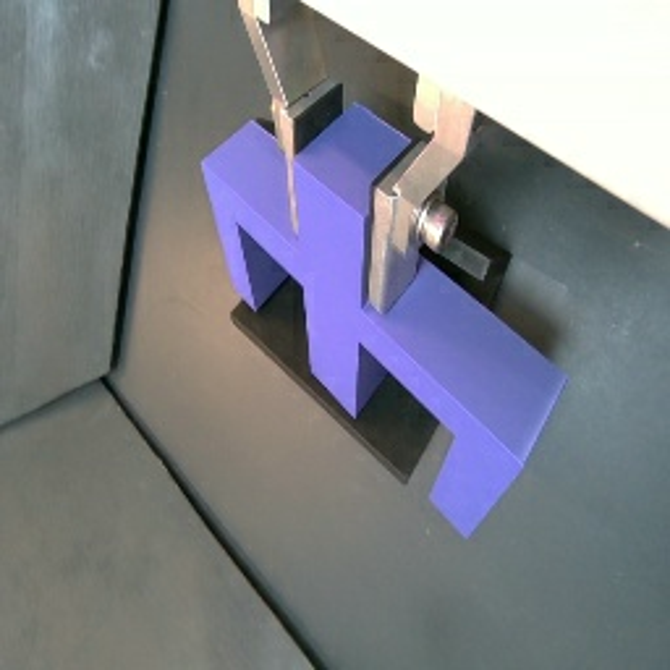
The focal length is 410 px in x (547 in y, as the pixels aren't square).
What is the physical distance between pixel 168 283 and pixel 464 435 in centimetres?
25.9

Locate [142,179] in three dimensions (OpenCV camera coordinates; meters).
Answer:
(-0.148, -0.093, 0.324)

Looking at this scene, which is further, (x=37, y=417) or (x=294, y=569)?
(x=37, y=417)

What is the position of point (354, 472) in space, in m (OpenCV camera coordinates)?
(0.016, 0.063, 0.247)

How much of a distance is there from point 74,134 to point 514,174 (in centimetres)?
29.9

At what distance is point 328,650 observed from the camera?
275mm

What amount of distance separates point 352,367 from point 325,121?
0.244ft

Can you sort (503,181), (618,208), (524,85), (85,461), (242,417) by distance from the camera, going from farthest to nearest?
(85,461) > (242,417) > (503,181) > (618,208) > (524,85)

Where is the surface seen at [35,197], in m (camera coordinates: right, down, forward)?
(-0.224, -0.079, 0.309)

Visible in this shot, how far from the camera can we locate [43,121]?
0.960 feet

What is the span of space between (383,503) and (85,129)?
0.289 meters

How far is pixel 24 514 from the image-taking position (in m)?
0.340

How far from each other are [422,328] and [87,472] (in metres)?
0.330

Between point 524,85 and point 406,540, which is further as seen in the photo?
point 406,540

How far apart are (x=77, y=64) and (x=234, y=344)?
0.184 m

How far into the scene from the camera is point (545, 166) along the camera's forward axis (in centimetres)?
17.5

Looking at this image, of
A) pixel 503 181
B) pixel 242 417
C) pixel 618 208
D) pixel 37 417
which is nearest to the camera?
pixel 618 208

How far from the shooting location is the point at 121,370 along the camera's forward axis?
14.66 inches

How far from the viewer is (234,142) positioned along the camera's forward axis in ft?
0.602

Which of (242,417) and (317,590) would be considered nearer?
(317,590)

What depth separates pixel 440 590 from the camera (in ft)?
0.736

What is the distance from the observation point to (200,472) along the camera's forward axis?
0.327 meters

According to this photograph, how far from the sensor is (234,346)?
0.290 metres
